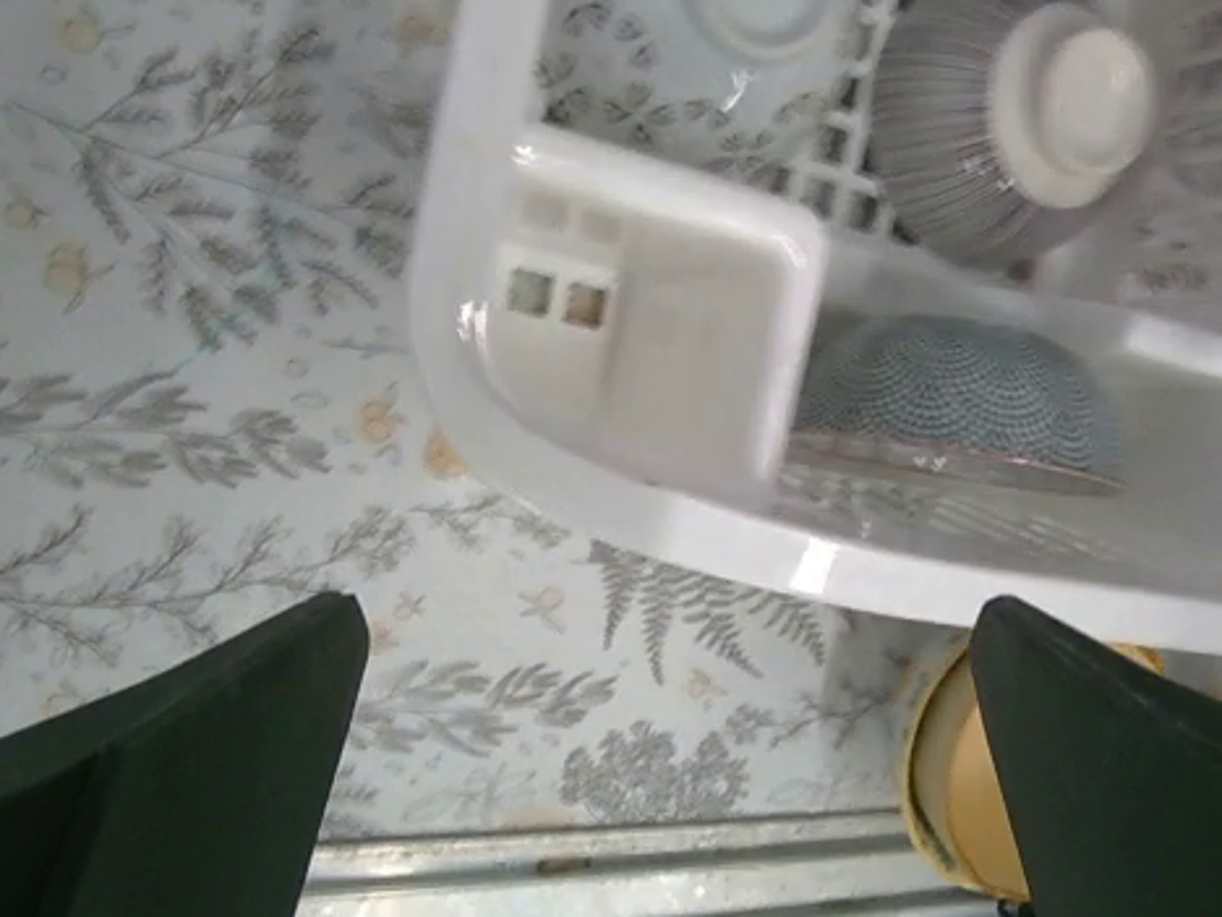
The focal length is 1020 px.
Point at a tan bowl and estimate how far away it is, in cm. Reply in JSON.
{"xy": [954, 805], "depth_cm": 37.4}
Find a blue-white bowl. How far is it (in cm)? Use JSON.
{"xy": [912, 395], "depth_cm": 29.7}
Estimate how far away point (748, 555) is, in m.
0.234
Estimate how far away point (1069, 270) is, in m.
0.432
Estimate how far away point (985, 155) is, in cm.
35.6
